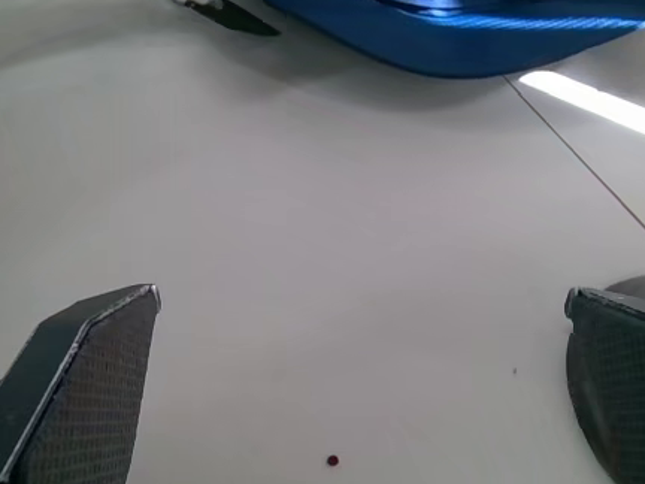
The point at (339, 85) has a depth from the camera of 0.410 m.
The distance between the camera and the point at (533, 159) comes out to 0.394 m.
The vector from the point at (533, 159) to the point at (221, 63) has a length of 0.218 m.
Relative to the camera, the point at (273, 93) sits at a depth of 0.397 m.
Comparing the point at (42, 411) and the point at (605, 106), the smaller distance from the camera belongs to the point at (42, 411).
